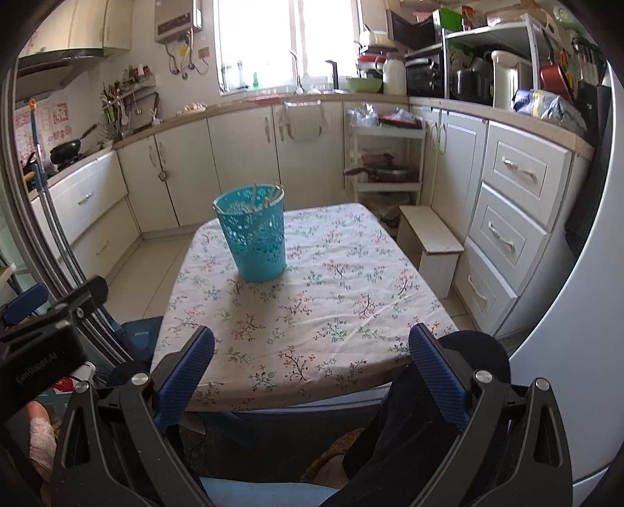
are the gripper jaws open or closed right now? The jaws are open, with a wide gap between the two blue pads.
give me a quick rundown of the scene It's a kitchen with white cabinets and drawers running around the walls under a bright window. A table with a flower-patterned cover stands in the middle with a teal basket on it, and pans and appliances sit on the counters and shelves. The gripper's two blue-padded jaws are in the foreground.
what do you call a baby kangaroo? A joey
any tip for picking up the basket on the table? Grip it gently and keep it upright.
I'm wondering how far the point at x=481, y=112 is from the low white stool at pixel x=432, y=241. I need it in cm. About 53.4 cm.
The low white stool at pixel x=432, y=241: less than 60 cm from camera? No.
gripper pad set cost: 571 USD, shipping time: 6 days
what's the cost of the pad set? 571 USD
